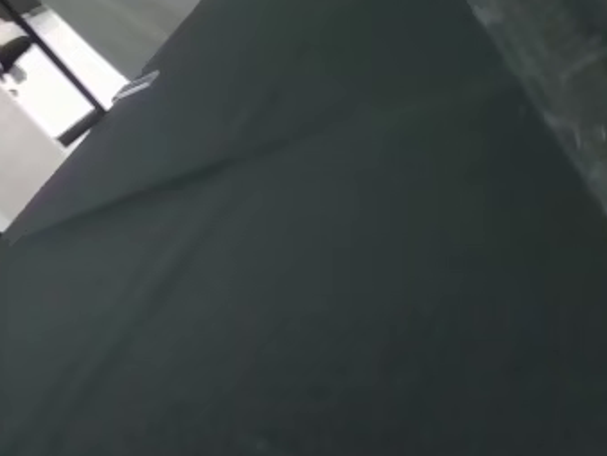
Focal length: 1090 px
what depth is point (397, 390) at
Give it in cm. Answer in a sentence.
The estimated depth of point (397, 390) from the camera is 37.3 centimeters.
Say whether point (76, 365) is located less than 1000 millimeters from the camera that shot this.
yes
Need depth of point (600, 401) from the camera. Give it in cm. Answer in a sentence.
Point (600, 401) lies at roughly 31.1 centimeters from the camera.
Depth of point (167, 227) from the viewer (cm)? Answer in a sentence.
Measured from the camera, point (167, 227) is 61.4 centimeters away.
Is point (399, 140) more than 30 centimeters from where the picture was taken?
yes
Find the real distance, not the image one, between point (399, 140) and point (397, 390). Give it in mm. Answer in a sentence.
In the real scene, point (399, 140) and point (397, 390) are separated by 171 millimeters, point to point.
